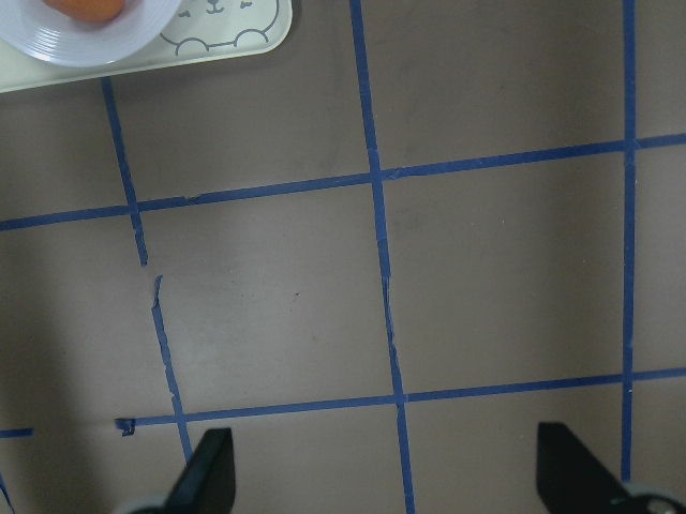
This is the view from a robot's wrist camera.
Given 1 m, is the spot at (259, 152) nearer the camera than that? (Y/N)
Y
Given 0.31 m, is the spot at (287, 360) nearer the camera than that? (Y/N)
N
Given 0.27 m, is the spot at (595, 148) nearer the camera than that? (Y/N)
N
Given 0.3 m, is the spot at (27, 74) nearer the camera than that? (Y/N)
N
Given 1 m, is the spot at (24, 226) nearer the camera than that? (Y/N)
Y
